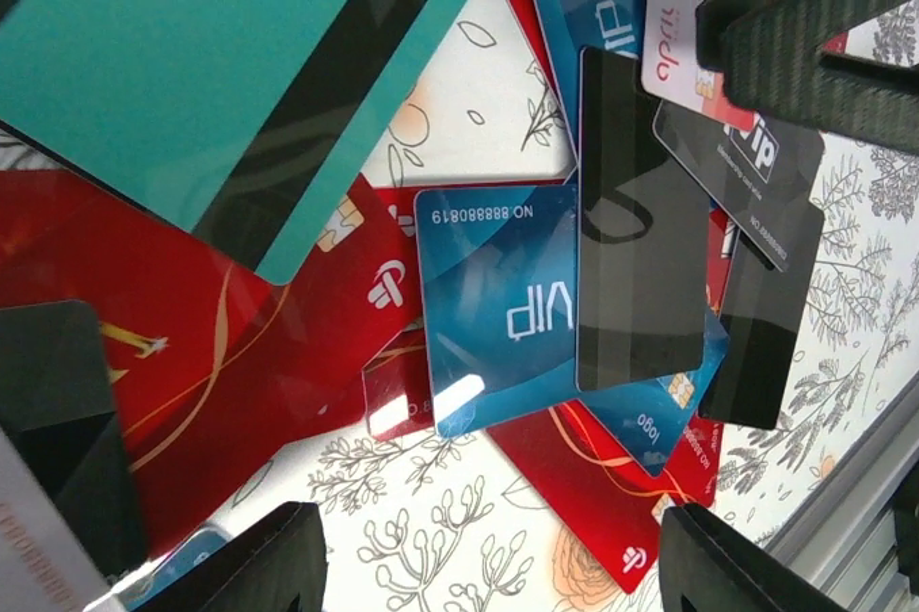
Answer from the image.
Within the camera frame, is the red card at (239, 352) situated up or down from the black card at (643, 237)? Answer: Down.
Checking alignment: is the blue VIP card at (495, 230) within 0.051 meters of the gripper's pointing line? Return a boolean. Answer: True
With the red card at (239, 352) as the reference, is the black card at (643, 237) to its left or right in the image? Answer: Right.
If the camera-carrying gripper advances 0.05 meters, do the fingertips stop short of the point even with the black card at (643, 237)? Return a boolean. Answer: True
